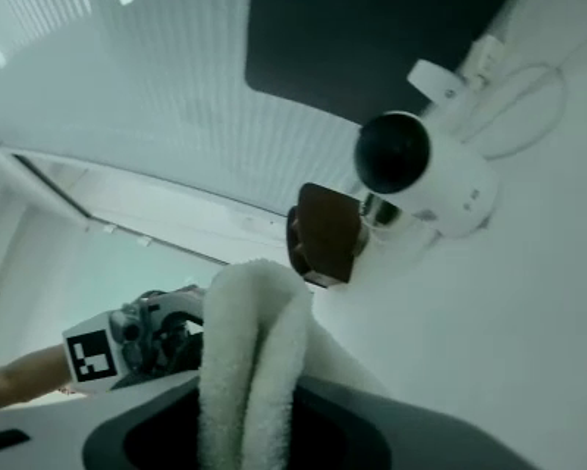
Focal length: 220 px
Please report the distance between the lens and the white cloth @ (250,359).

The depth is 7.8cm.

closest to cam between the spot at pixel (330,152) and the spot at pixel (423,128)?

Closer: the spot at pixel (423,128)

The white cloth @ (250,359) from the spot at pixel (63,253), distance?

Close to 230.6cm.

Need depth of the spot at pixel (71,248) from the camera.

It's 130.7cm away.

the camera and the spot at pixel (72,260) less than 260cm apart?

Yes.

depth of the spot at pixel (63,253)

The depth is 128.4cm.

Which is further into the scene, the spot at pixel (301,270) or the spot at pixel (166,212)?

My answer is the spot at pixel (166,212).

